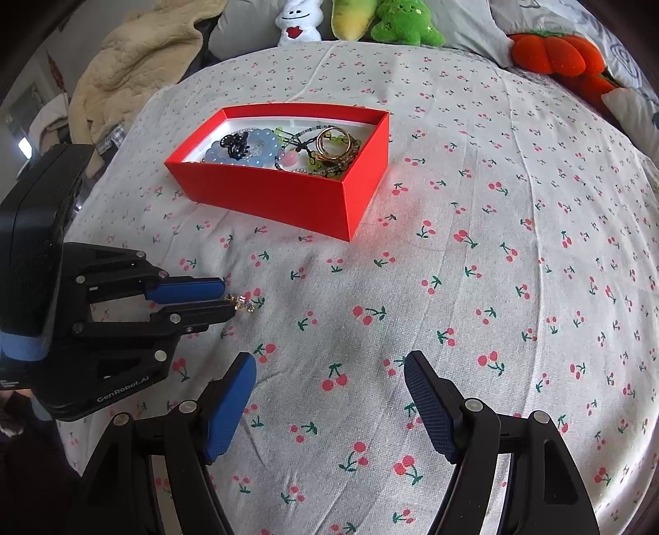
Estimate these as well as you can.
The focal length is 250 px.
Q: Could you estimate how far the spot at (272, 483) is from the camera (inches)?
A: 4.1
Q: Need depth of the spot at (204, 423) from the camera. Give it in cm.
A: 6.6
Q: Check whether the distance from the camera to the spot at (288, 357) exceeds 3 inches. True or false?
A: True
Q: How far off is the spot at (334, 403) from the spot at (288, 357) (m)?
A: 0.037
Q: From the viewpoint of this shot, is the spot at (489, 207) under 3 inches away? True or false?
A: False
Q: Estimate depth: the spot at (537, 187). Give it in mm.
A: 167
